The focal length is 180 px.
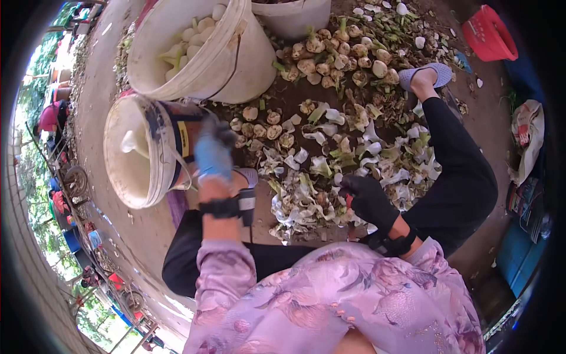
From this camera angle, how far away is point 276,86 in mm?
549

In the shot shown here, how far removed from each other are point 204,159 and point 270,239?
53.4cm

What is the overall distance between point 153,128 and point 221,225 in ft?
0.826

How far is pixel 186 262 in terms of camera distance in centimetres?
30.6

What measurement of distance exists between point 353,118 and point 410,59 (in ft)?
1.077

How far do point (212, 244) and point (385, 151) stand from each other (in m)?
0.550

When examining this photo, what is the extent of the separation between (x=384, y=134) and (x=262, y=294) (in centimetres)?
55.2

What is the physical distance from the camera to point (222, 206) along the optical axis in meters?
0.297

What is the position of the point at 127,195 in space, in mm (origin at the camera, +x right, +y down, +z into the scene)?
(-469, 54, 400)

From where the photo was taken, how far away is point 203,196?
0.296 m

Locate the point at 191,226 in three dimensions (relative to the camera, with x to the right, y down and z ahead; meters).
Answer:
(-0.217, 0.119, 0.392)

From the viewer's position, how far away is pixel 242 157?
24.99 inches

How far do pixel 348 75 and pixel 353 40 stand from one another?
0.154 meters

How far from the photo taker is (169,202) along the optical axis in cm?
73.5

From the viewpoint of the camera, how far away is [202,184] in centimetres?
29.4

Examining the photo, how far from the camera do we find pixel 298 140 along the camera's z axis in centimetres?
58.1

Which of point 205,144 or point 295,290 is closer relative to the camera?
point 295,290

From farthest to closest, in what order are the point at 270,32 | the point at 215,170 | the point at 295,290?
the point at 270,32
the point at 215,170
the point at 295,290

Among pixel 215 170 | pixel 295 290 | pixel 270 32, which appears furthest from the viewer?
pixel 270 32

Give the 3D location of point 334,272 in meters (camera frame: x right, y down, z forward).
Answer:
(0.081, 0.143, 0.238)

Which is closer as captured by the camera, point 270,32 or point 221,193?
point 221,193

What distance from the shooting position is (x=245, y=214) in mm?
319

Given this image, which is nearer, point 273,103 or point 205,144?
point 205,144
